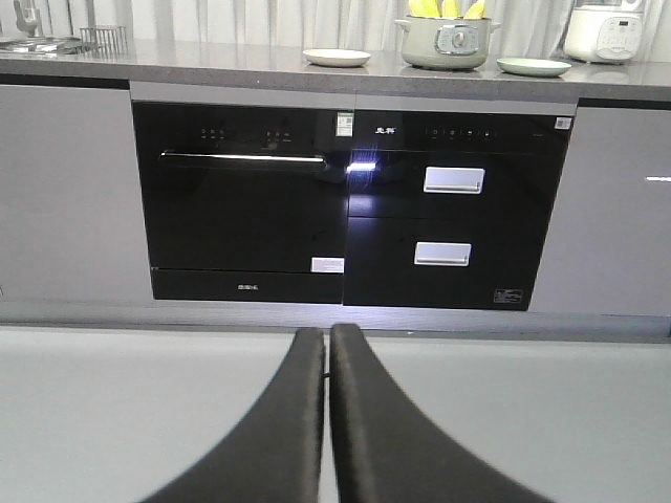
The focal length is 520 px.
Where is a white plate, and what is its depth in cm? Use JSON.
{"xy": [341, 58], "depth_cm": 139.2}
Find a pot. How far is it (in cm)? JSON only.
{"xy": [436, 42], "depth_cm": 137.9}
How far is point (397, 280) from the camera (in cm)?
158.1
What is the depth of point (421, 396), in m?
1.401
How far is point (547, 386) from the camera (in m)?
1.461
